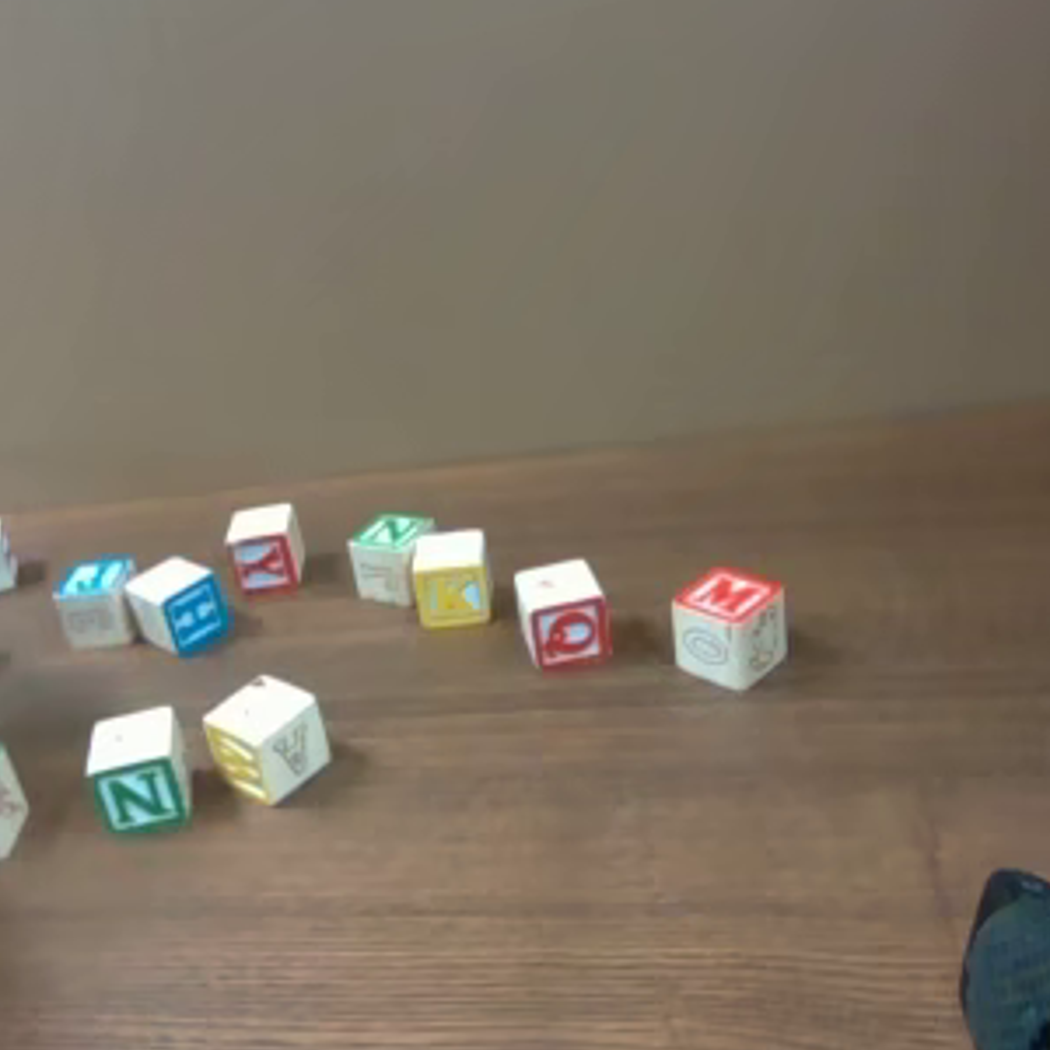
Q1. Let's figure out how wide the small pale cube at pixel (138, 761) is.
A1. 33mm

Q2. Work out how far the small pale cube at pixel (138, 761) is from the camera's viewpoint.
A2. 385mm

